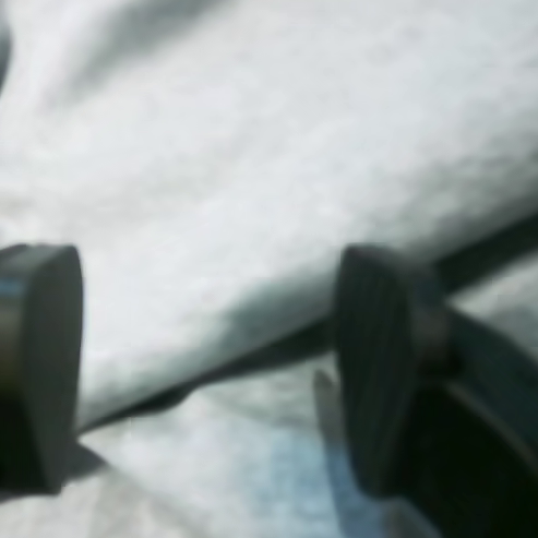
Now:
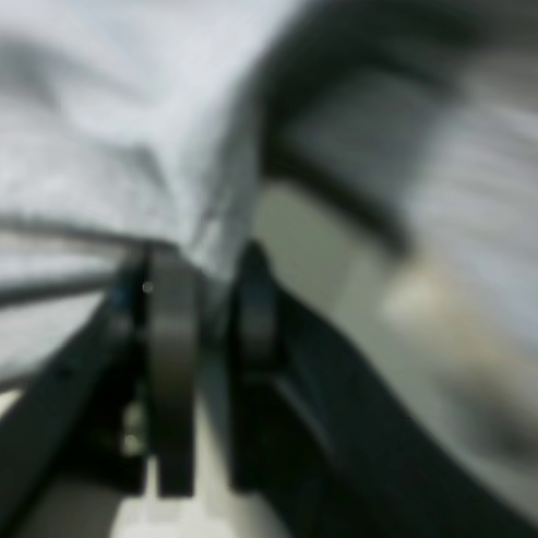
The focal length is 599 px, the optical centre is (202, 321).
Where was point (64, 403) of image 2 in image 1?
on the gripper
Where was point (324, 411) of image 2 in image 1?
on the gripper
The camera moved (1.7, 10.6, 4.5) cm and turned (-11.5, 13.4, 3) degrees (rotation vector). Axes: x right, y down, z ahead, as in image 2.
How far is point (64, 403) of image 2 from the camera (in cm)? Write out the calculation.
Same point in image 1: it moves with the camera, so can't triangulate
Depth ≈ 7.9 cm
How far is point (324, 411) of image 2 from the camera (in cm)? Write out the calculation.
Same point in image 1: it moves with the camera, so can't triangulate
Depth ≈ 7.5 cm
